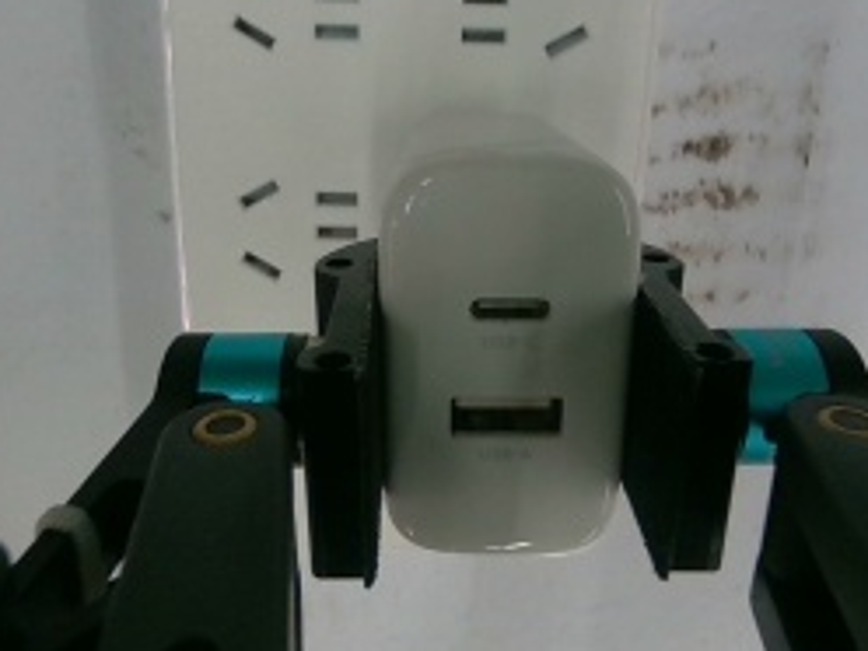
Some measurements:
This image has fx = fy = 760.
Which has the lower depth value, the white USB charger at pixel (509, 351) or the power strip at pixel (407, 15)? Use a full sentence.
Weighing the white USB charger at pixel (509, 351) against the power strip at pixel (407, 15) for camera distance, the nearer is the white USB charger.
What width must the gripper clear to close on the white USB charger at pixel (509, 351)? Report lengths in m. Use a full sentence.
The breadth of the white USB charger at pixel (509, 351) is about 0.03 m.
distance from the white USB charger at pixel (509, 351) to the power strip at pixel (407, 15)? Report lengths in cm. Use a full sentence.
A string stretched from the white USB charger at pixel (509, 351) to the power strip at pixel (407, 15) would measure 7 cm.
